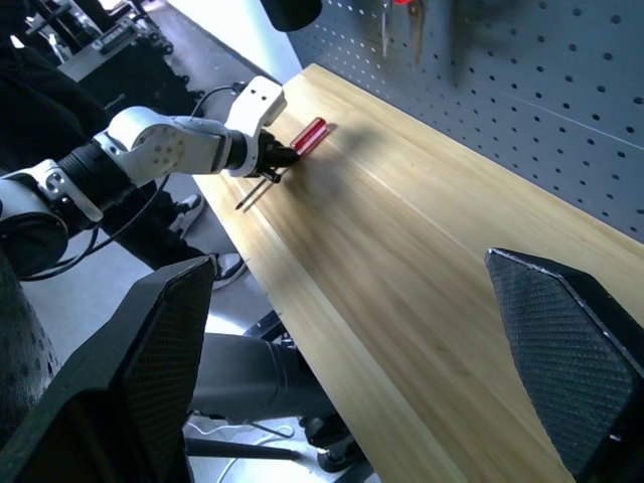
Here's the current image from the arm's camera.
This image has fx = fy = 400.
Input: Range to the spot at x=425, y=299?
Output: Approximately 38.1 cm.
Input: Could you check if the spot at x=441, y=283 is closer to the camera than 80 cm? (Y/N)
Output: Y.
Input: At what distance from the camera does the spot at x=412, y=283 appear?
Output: Approximately 39.6 cm.
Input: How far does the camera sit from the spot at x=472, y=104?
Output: Approximately 41.0 cm.
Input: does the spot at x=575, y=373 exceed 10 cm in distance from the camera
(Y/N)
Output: N.
